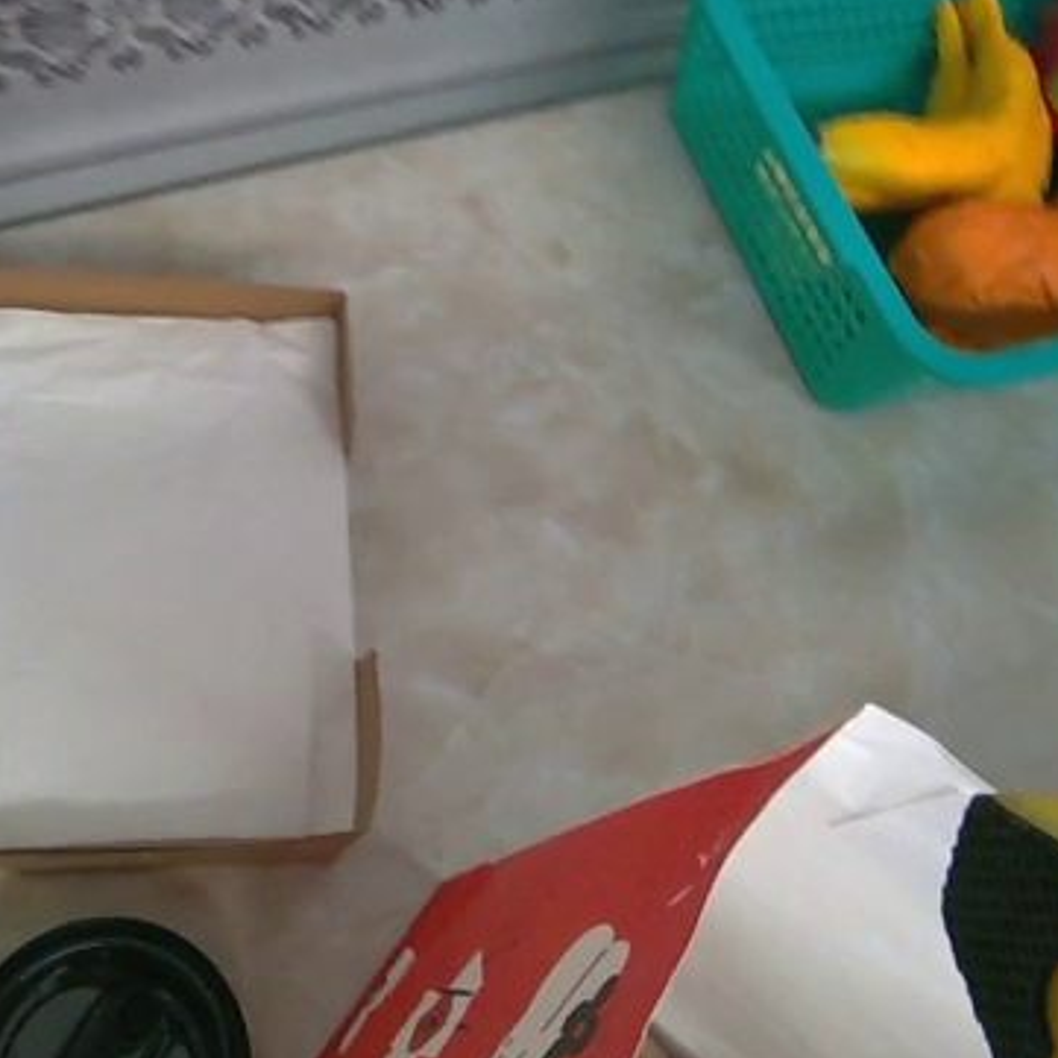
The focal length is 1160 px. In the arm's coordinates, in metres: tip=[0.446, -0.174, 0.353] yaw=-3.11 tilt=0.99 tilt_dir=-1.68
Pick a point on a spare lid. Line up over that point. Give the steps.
Spare lid: at (95, 1033)
Where the gripper would land: (177, 1013)
Offset right in the picture ≈ -0.024 m
Offset up in the picture ≈ -0.006 m
Picture right, in the arm's axes = (cos(yaw), sin(yaw)) = (cos(-3.11), sin(-3.11)) = (-1.000, -0.032)
Picture up, in the arm's axes = (-sin(yaw), cos(yaw)) = (0.032, -1.000)
Move = offset right × picture right + offset up × picture up = -0.024 × (-1.000, -0.032) + (-0.006) × (0.032, -1.000) = (0.024, 0.007) m
Goal = tip + move = (0.446, -0.174) + (0.024, 0.007) = (0.470, -0.167) m
Length of the move = √(0.024² + 0.007²) = 0.025 m
Lined up already (within 0.02 m)? 0.025 ≥ 0.02, so no
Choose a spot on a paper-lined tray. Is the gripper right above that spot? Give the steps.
Paper-lined tray: at (48, 561)
Where the gripper would land: (177, 1013)
Offset right in the picture ≈ -0.059 m
Offset up in the picture ≈ 0.142 m
Picture right, in the arm's axes = (cos(yaw), sin(yaw)) = (cos(-3.11), sin(-3.11)) = (-1.000, -0.032)
Picture up, in the arm's axes = (-sin(yaw), cos(yaw)) = (0.032, -1.000)
Move = offset right × picture right + offset up × picture up = -0.059 × (-1.000, -0.032) + 0.142 × (0.032, -1.000) = (0.064, -0.140) m
Goal = tip + move = (0.446, -0.174) + (0.064, -0.140) = (0.510, -0.314) m
Length of the move = √(0.064² + (-0.140)²) = 0.154 m
Lined up (within 0.02 m)? 0.154 ≥ 0.02, so no
